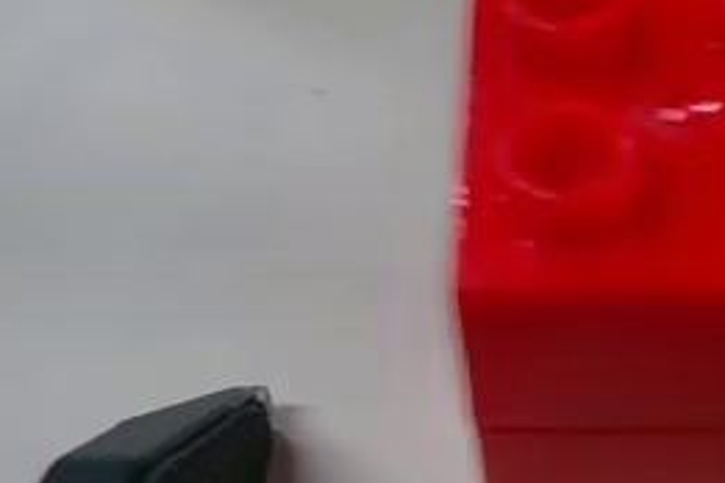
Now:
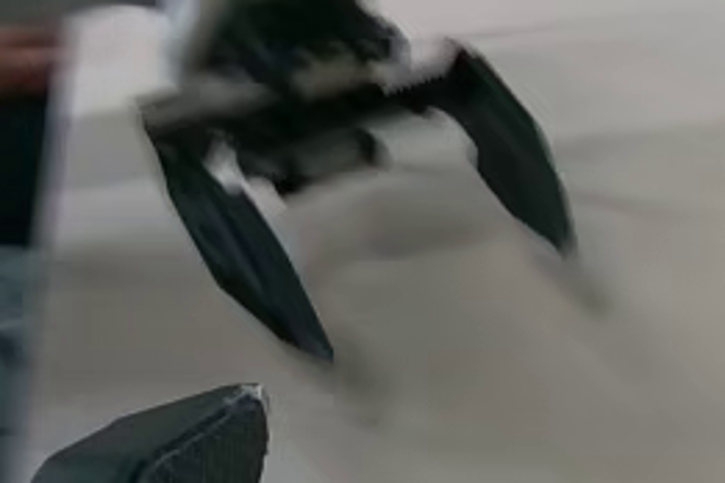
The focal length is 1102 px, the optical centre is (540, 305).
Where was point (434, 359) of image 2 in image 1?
out of view
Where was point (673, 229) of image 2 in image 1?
out of view
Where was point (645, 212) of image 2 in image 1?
out of view
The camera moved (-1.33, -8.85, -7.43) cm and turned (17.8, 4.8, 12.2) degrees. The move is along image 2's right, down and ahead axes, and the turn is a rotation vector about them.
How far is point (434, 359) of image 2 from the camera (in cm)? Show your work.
Same point in image 1: out of view, so can't triangulate
Depth ≈ 31.5 cm
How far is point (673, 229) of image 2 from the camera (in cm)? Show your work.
Same point in image 1: out of view, so can't triangulate
Depth ≈ 35.4 cm
